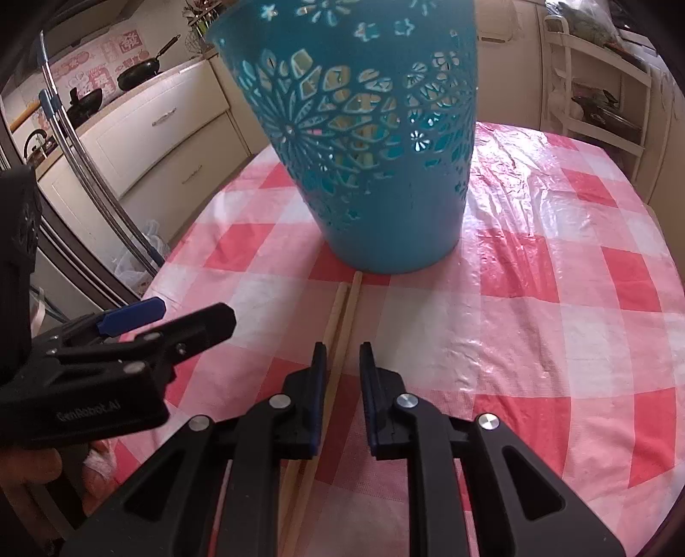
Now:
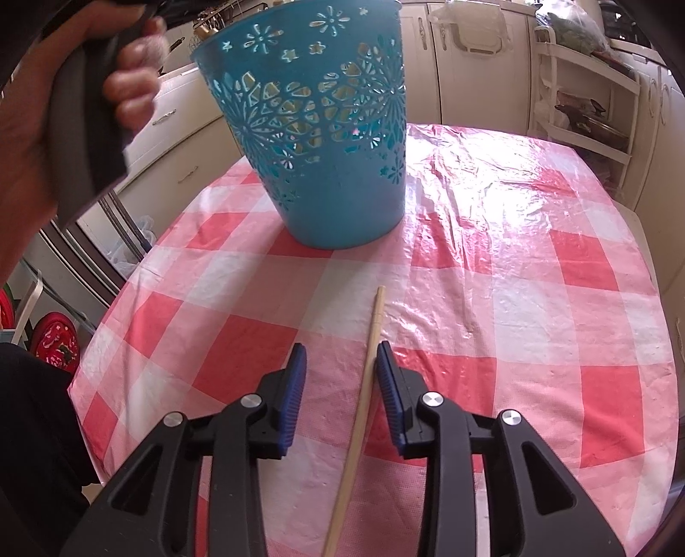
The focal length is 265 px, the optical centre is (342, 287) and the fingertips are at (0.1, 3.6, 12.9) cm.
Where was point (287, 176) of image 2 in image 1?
[346, 193]
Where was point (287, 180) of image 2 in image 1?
[344, 197]
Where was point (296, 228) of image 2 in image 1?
[345, 248]
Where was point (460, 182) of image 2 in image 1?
[510, 190]
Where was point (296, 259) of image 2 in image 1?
[346, 286]
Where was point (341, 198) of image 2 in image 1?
[409, 220]
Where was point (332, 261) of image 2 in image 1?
[392, 289]
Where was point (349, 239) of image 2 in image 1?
[410, 263]
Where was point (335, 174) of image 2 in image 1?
[409, 193]
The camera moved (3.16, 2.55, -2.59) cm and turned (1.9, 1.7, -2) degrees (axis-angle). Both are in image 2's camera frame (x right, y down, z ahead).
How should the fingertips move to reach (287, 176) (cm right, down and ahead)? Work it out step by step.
Same point in image 1: (346, 193)
Lens distortion: too large to triangulate
Estimated depth: about 14.1 cm
Right of the camera: about -3.2 cm
Down from the camera: about -6.4 cm
From the fingertips = (right, down, depth) - fingertips = (-3.2, -6.4, 14.1) - (0.1, 3.6, 12.9) = (-3.3, -10.0, 1.2) cm
Between the fingers? no
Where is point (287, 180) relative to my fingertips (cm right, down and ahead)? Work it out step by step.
Same point in image 1: (344, 197)
Lens distortion: too large to triangulate
Estimated depth: about 14.5 cm
Right of the camera: about -3.3 cm
Down from the camera: about -6.3 cm
From the fingertips = (right, down, depth) - fingertips = (-3.3, -6.3, 14.5) - (0.1, 3.6, 12.9) = (-3.4, -9.9, 1.6) cm
Between the fingers? no
